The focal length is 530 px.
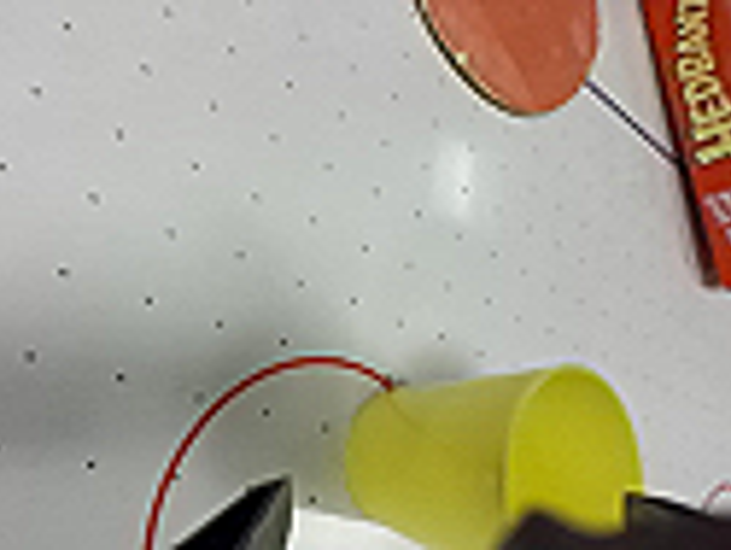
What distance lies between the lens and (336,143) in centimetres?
22.5

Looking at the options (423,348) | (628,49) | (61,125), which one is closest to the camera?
(61,125)

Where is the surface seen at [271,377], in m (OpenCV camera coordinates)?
(-0.034, 0.037, 0.191)

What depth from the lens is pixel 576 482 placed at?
191 mm

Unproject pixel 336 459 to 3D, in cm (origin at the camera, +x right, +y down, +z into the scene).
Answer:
(-1.1, 7.0, 20.1)

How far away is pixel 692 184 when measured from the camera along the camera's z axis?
1.386ft

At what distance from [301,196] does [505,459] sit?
0.124 meters

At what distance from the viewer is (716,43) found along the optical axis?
1.281ft

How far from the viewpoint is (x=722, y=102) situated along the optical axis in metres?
0.387

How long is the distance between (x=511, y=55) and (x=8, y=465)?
0.290 m

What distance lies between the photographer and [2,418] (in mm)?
144

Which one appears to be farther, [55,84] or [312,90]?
[312,90]

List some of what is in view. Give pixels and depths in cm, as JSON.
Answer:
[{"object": "yellow cup", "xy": [494, 459], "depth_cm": 14.3}]

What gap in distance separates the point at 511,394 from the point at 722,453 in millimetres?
330

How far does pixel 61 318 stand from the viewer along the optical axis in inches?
6.10

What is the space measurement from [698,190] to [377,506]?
0.351 metres

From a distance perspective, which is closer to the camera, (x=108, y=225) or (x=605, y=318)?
(x=108, y=225)

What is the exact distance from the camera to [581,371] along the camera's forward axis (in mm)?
166
